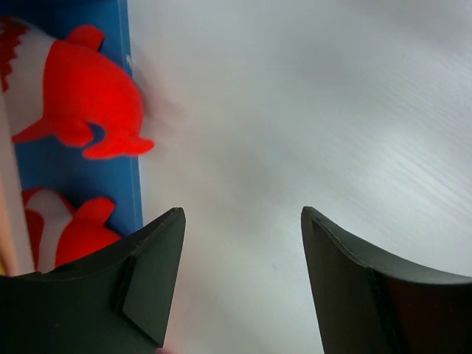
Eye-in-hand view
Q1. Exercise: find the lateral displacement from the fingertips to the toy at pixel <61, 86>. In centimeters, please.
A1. left 16.4 centimeters

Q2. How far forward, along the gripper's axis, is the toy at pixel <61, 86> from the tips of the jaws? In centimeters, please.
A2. 14.6 centimeters

